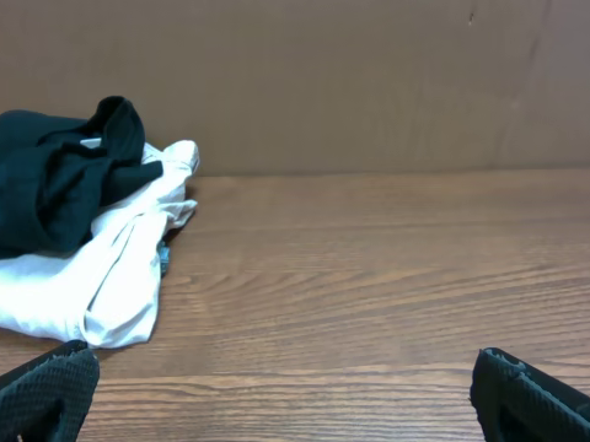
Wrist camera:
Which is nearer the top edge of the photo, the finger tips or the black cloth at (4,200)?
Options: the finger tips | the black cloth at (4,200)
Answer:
the black cloth at (4,200)
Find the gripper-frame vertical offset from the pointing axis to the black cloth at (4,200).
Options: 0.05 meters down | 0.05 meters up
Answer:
0.05 meters down
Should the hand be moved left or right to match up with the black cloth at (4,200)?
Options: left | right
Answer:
left
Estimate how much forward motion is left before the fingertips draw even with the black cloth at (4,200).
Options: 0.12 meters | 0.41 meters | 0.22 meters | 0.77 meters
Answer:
0.22 meters
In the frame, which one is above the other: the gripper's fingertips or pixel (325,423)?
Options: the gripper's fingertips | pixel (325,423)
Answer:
the gripper's fingertips
